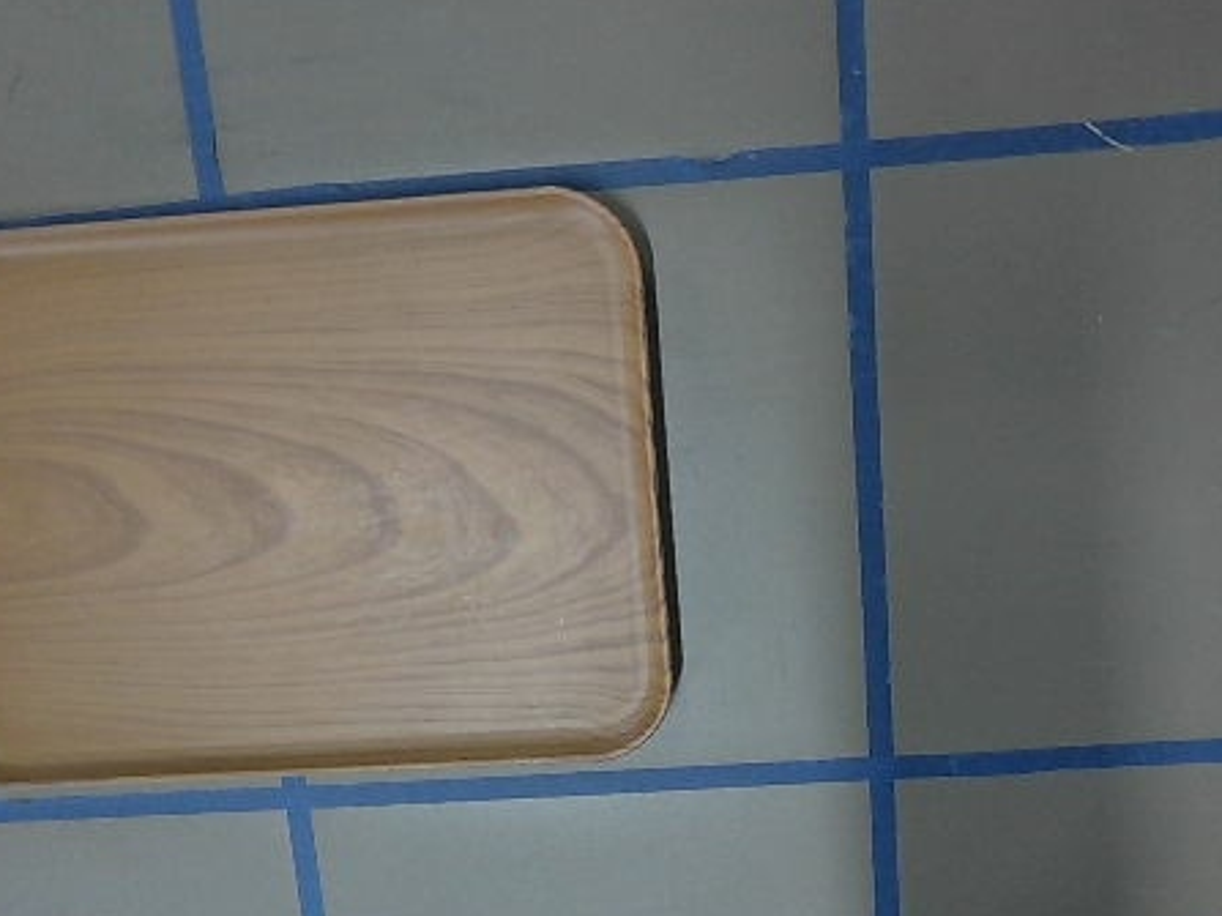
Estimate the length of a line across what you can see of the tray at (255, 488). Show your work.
Physical size ≈ 22.4 cm
Opposite edges: (240, 215), (282, 766)
Apparent size = √((282 − 240)² + (766 − 215)²) = 553 px
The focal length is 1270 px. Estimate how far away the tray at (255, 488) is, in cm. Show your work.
Depth = focal length × physical size / apparent size = 1270 × 22.4 / 553 = 51.4 cm
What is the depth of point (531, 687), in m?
0.516
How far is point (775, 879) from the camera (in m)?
0.529
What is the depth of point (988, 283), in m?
0.475
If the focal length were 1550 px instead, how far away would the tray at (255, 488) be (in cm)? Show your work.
Depth = focal length × physical size / apparent size = 1550 × 22.4 / 553 = 62.8 cm
